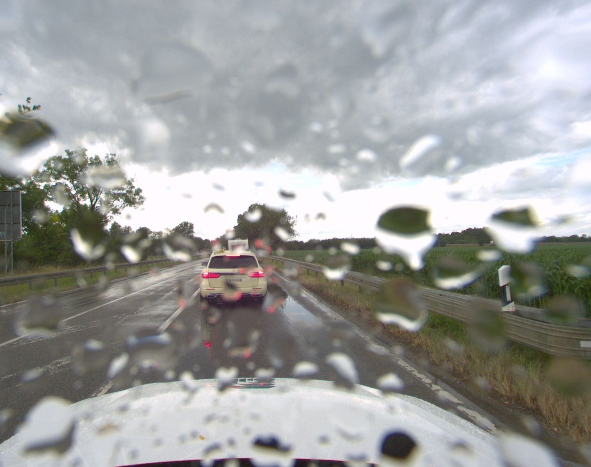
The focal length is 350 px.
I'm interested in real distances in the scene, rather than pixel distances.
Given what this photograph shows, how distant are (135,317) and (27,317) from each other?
9.13 ft

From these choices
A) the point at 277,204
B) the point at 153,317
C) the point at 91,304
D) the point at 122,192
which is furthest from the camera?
the point at 277,204

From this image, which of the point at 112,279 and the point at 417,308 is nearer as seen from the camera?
the point at 417,308

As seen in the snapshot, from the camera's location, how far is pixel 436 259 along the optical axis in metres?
22.3

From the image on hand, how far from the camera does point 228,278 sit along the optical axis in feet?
28.7

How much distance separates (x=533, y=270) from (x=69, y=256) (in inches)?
1953

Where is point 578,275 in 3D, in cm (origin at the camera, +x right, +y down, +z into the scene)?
(832, 129, 1198)

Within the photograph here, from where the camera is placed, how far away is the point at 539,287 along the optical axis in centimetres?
1337

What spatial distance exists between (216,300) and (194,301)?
161cm

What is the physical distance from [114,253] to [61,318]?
2155 inches

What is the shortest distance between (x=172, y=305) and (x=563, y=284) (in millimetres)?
12534

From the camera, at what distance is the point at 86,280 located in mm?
17123

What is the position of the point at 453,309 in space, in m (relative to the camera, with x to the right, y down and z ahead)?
(2.33, 1.15, 5.72)

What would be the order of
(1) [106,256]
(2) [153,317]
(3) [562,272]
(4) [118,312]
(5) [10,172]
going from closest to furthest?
(2) [153,317], (4) [118,312], (3) [562,272], (5) [10,172], (1) [106,256]

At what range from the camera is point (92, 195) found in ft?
95.6

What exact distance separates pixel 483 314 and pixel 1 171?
78.2ft

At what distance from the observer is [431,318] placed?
6.58 metres

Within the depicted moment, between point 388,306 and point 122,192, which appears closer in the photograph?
point 388,306

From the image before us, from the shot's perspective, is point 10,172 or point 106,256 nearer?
point 10,172

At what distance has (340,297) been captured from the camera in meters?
9.59

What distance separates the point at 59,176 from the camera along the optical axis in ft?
84.1

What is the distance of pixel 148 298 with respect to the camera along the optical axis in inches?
412

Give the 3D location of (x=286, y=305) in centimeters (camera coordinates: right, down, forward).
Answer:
(-30, 185, 913)
